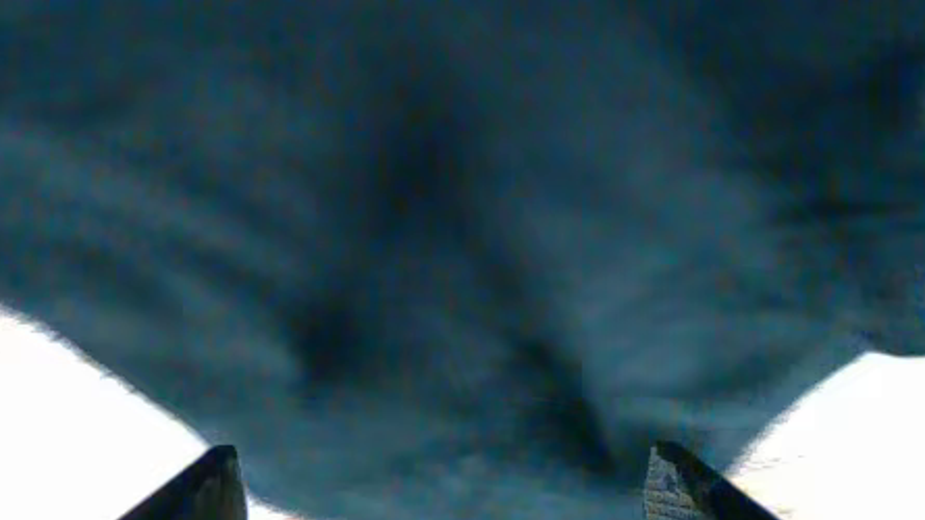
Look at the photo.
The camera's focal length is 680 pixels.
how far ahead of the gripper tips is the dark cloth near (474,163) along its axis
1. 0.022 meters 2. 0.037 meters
1.
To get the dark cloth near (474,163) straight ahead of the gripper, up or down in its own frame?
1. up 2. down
1.
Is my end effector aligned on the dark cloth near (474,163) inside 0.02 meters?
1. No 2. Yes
1.
